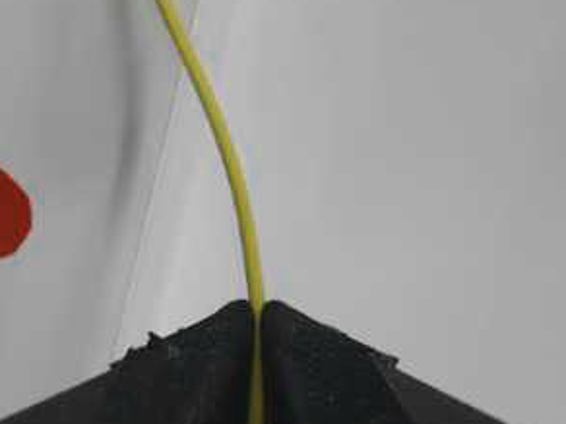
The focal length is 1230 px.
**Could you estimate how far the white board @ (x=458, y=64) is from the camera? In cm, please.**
22.3

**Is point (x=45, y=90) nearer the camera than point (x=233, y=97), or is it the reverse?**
point (x=45, y=90)

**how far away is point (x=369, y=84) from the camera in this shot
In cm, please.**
22.2

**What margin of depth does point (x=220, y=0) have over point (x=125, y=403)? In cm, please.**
10.8

